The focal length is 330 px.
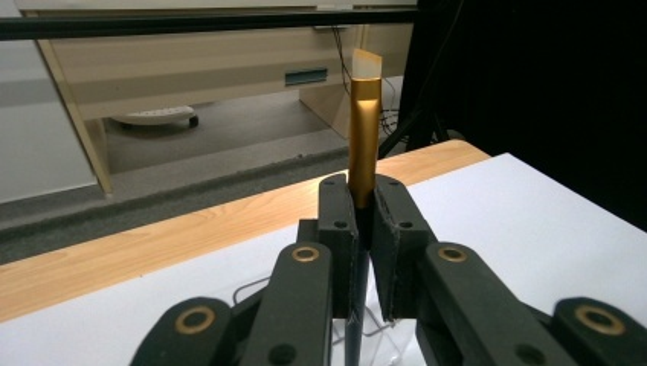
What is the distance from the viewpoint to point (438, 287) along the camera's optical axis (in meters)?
0.064

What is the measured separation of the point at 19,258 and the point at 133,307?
1104 mm

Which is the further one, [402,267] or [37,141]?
[37,141]

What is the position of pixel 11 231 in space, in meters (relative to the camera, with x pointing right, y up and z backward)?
(-1.084, -0.166, -1.141)

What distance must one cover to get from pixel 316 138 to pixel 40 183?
1185 millimetres

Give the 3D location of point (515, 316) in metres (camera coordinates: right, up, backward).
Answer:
(0.031, -0.022, -0.054)

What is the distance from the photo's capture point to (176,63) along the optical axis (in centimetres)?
120.1

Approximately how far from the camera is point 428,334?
0.072 m

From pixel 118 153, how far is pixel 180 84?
1.867 feet

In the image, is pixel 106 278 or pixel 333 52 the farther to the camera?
pixel 333 52

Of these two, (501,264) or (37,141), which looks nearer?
(501,264)

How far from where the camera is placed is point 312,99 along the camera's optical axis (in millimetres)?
2068

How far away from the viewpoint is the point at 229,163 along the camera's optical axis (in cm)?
155.3

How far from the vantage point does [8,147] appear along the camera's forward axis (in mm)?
1046

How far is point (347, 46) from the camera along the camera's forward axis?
60.13 inches

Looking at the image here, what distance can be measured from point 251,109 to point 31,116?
3.685ft

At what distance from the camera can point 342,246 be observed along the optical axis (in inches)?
3.10

